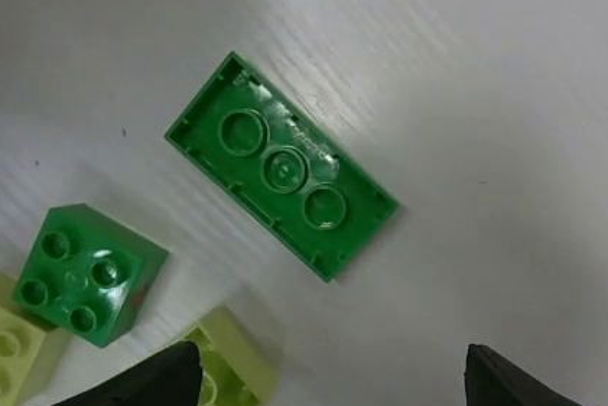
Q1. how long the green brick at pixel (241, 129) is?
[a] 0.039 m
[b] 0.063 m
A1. b

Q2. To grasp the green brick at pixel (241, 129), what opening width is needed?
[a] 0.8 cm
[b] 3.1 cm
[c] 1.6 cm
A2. b

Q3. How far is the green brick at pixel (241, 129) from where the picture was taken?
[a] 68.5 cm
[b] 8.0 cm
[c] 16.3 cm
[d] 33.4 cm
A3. c

